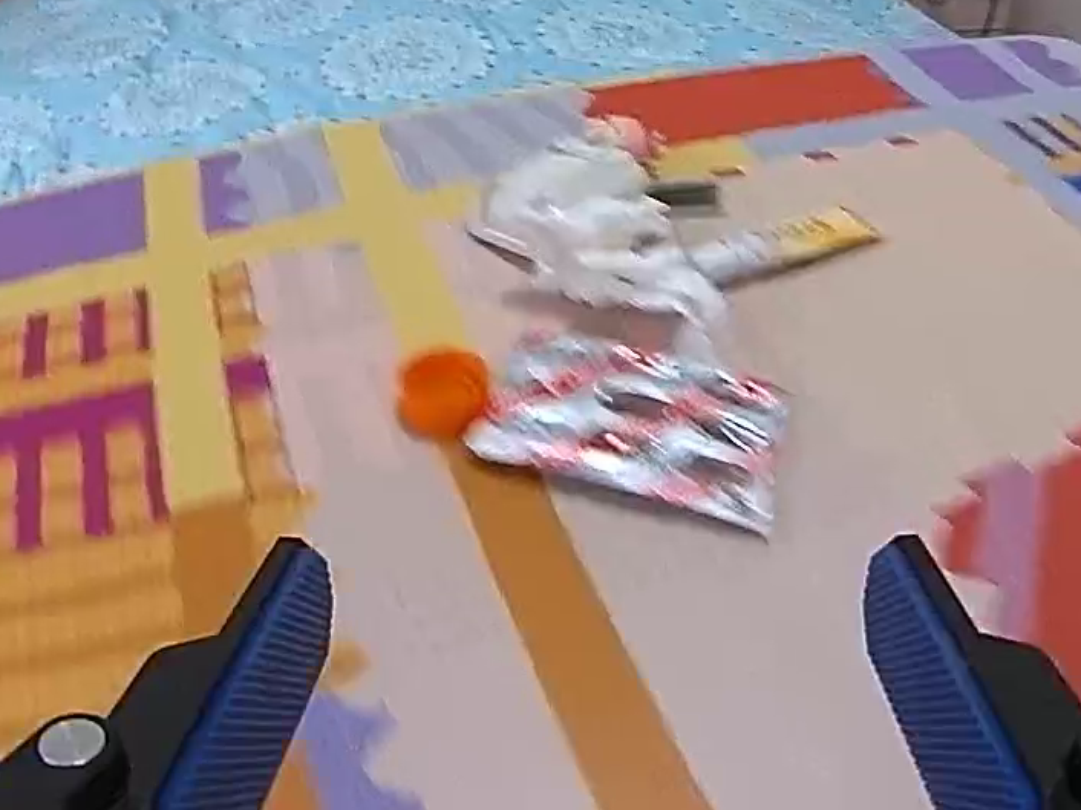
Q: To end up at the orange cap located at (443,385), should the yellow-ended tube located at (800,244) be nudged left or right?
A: left
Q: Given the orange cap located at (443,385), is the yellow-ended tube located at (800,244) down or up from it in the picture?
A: up
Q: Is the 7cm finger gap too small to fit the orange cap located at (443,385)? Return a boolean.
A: false
